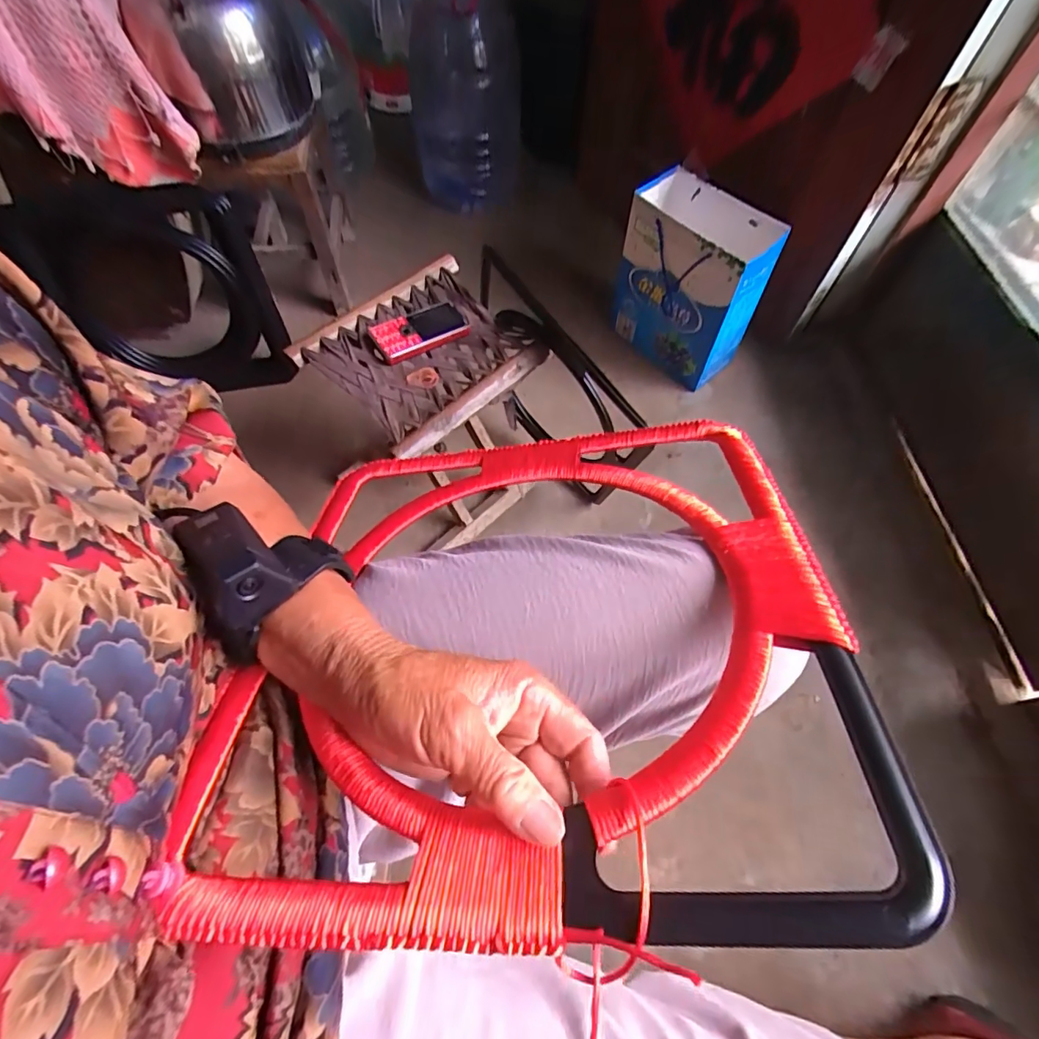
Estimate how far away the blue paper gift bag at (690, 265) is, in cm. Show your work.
Opposite edges: (725, 191), (649, 361)
Actual size ≈ 34.3 cm
Size in the image = √((725 - 649)² + (361 - 191)²) = 186 px
Focal length ≈ 520 px
Distance from the camera = focal length × actual size / size in the image = 520 × 34.3 / 186 = 95.9 cm
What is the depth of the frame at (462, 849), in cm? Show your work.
Opposite edges: (149, 890), (950, 864)
Actual size ≈ 47.4 cm
Size in the image = √((950 - 149)² + (890 - 864)²) = 801 px
Distance from the camera = focal length × actual size / size in the image = 520 × 47.4 / 801 = 30.8 cm
